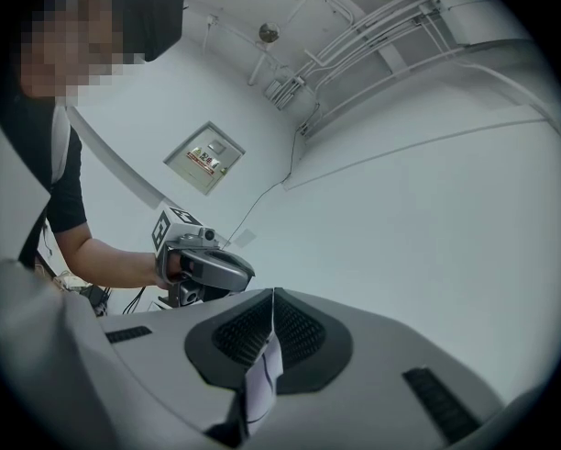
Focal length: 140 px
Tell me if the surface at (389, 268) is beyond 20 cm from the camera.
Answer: Yes
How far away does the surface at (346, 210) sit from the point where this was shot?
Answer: 58.3 cm
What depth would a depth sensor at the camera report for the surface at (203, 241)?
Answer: 20.7 cm
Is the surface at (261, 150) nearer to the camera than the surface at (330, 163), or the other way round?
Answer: The surface at (330, 163)
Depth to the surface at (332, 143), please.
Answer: 119.2 cm
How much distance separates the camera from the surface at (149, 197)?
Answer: 97.8 cm
